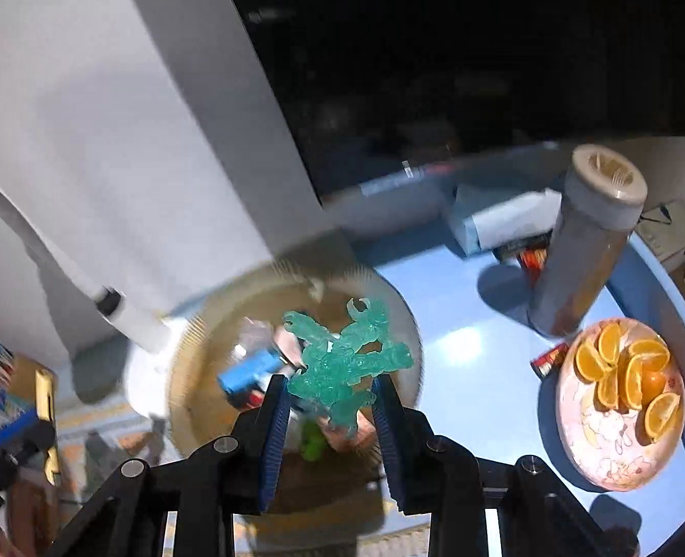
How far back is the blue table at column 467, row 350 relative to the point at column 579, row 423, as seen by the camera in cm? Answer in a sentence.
Measured from the camera, the blue table at column 467, row 350 sits behind the point at column 579, row 423 by 9.4 centimeters.
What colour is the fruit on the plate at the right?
The fruit on the plate is orange.
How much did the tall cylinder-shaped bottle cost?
The photo can't show what the bottle cost, so I can't tell.
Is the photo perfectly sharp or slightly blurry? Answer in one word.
Blurry
